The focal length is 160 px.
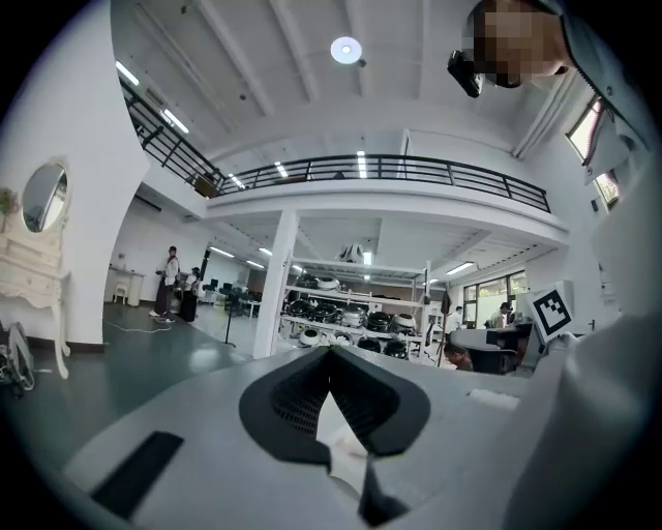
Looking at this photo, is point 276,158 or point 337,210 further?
point 276,158

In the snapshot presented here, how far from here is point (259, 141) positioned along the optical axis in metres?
3.495

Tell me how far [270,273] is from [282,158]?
18.225 feet

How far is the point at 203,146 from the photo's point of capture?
4.228m

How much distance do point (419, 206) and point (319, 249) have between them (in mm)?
3415

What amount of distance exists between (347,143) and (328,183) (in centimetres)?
377.7

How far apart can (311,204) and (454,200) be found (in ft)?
7.002

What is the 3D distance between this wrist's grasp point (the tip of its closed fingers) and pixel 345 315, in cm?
199.1

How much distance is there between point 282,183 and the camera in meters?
2.915

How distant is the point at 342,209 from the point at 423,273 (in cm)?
141.3

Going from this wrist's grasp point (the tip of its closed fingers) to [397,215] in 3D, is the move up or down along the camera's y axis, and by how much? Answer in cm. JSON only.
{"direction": "up", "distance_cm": 77.0}

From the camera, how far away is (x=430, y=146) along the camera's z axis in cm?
250.6

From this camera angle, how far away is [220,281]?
5.712m

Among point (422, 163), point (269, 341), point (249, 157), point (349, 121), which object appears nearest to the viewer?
point (269, 341)

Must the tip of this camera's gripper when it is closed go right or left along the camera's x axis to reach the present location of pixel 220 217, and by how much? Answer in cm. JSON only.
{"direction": "left", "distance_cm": 237.5}

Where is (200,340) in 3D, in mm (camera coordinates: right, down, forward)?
(-2212, 1261, 2048)

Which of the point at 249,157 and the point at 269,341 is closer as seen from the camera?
the point at 269,341

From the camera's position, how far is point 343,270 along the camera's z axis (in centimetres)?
255.6

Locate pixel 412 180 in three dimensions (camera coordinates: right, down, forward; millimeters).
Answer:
(1343, -1407, 2224)

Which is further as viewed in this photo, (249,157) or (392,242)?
(249,157)

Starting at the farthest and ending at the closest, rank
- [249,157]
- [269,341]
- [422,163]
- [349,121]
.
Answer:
[249,157] > [349,121] > [422,163] > [269,341]

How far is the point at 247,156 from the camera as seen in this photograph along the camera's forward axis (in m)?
5.274

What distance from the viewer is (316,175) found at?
2989 millimetres

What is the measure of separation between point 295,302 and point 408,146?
4303mm

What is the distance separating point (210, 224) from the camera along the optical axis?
349.7 cm

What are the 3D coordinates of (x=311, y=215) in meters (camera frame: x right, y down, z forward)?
(-0.305, -0.812, 2.457)

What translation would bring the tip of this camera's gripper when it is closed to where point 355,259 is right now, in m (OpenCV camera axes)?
(0.330, -0.143, 2.018)
